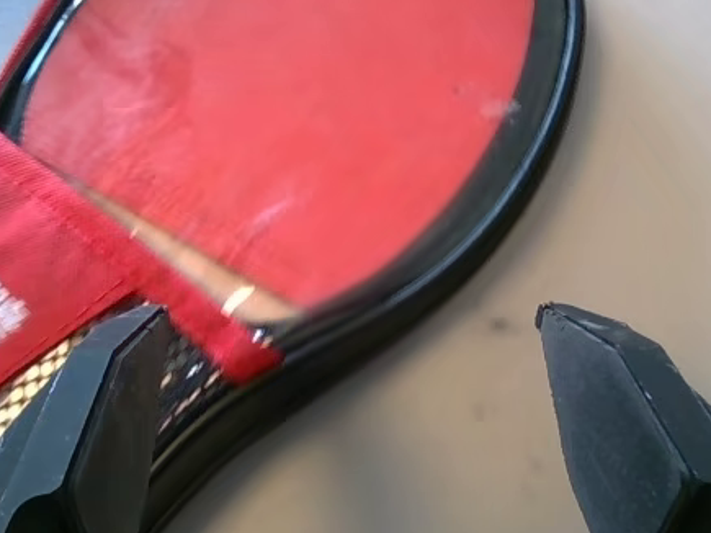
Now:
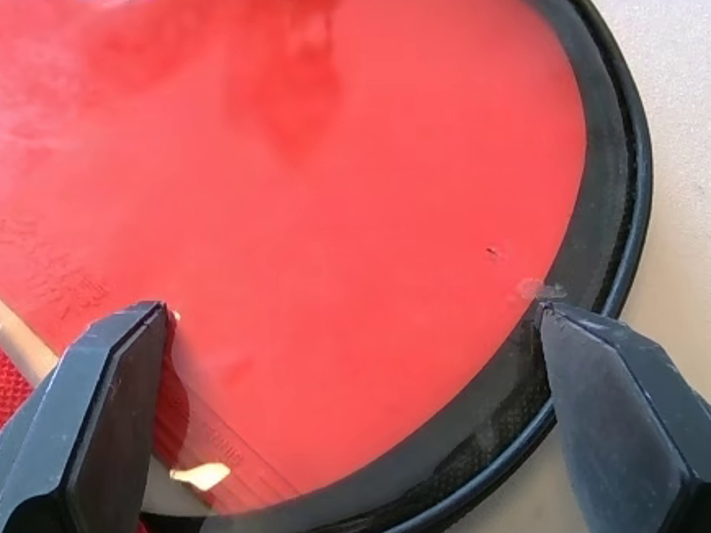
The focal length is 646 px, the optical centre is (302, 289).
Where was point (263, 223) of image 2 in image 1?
[300, 168]
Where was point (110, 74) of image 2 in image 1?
[186, 101]
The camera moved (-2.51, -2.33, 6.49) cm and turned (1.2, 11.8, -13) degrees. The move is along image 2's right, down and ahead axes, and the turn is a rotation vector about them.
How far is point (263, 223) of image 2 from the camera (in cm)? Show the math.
Match in image 1: (300, 168)
Lens distortion: small
With the camera's turn undone = (300, 168) rotated by (-1.2, -11.8, 13) degrees = (193, 167)
Parallax in x = 193 - 263 = -70 px
Pixels from centre = 193 - 302 = -109 px
Depth = (focal length * move right - pixels from centre * move ahead) / parallax = (646 * (-2.51) - (-109) * 6.49) / (-70) = (-1621.46 - (-707.41)) / (-70) = -914.05 / (-70) = 13.1 cm
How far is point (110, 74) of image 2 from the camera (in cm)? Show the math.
Match in image 1: (186, 101)
Lens distortion: small
With the camera's turn undone = (186, 101) rotated by (-1.2, -11.8, 13) degrees = (91, 68)
Parallax in x = 91 - 110 = -19 px
Pixels from centre = 91 - 302 = -211 px
Depth = (focal length * move right - pixels from centre * move ahead) / parallax = (646 * (-2.51) - (-211) * 6.49) / (-19) = (-1621.46 - (-1369.39)) / (-19) = -252.07 / (-19) = 13.3 cm
